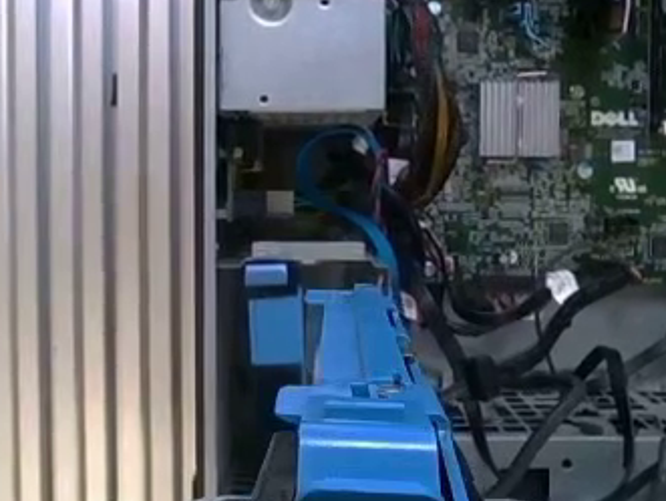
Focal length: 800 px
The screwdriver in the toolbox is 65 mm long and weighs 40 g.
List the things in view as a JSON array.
["green circuit board", "silver heatsink", "black cables", "blue ribbon-like cable", "blue plastic parts", "silver metal box", "ridged metallic panel", "multicoloured wires"]
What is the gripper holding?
Nothing that can be clearly seen.
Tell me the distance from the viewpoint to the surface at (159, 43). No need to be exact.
0.46 meters
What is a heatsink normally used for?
It draws heat away from electronic chips to keep them cool.
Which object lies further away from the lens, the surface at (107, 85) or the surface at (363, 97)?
The surface at (107, 85)
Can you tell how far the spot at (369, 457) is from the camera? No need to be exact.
0.11 meters
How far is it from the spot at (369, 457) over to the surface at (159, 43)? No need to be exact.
0.39 meters
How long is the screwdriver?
The screwdriver is 65 mm long.
